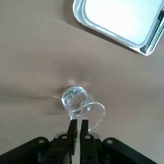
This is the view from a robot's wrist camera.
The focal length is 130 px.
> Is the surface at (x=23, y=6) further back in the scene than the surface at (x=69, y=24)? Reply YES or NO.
NO
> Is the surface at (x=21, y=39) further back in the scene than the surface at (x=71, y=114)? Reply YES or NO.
NO
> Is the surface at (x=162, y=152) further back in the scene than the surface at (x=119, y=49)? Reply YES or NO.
YES
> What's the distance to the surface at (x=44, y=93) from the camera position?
Looks like 243 millimetres.
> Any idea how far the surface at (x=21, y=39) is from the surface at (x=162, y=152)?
I get 719 millimetres.
